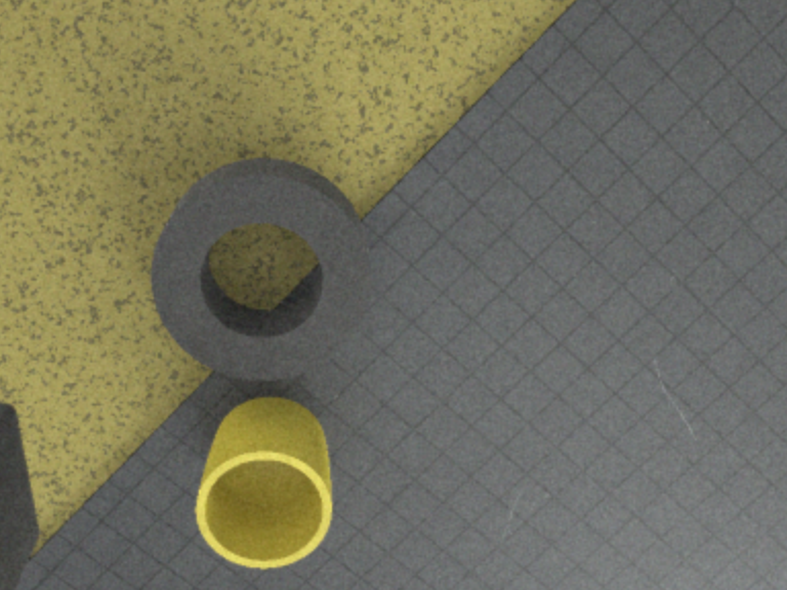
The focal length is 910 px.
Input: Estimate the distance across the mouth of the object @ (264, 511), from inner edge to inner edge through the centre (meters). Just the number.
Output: 0.031
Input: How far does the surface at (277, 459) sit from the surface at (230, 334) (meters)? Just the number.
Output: 0.035
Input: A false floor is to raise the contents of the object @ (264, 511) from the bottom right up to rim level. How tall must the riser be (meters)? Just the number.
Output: 0.024
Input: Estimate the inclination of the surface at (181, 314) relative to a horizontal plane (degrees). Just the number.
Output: 0
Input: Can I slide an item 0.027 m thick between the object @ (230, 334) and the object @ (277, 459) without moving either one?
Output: no
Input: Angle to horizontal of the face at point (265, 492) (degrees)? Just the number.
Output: 1
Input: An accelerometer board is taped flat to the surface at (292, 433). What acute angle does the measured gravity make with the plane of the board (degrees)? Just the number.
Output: 2
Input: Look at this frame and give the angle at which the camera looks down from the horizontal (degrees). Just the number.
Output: 68
